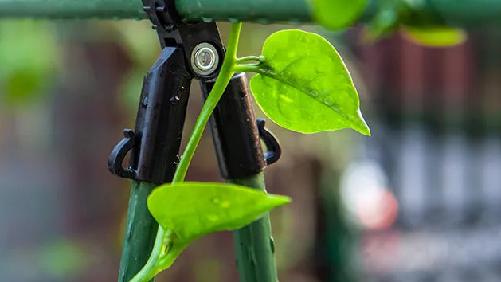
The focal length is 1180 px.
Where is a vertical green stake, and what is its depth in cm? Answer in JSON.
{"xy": [130, 267], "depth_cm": 39.8}
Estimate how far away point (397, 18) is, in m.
0.34
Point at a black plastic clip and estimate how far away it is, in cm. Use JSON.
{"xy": [174, 93], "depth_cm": 40.1}
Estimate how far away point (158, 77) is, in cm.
39.9
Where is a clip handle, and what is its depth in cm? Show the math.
Position in the image: (155, 123)
Opposite edges: (138, 180), (178, 48)
Size in pixels = √((178 − 138)² + (180 − 48)²) = 138 px
Real size ≈ 4.7 cm
Distance = focal length × real size ÷ size in pixels = 1180 × 4.7 ÷ 138 = 40.2 cm
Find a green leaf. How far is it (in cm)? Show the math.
Position in the image: (208, 207)
Opposite edges: (149, 210), (287, 202)
Size in pixels = √((287 − 149)² + (210 − 202)²) = 138 px
Real size ≈ 4.3 cm
Distance = focal length × real size ÷ size in pixels = 1180 × 4.3 ÷ 138 = 36.8 cm
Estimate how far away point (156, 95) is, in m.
0.40
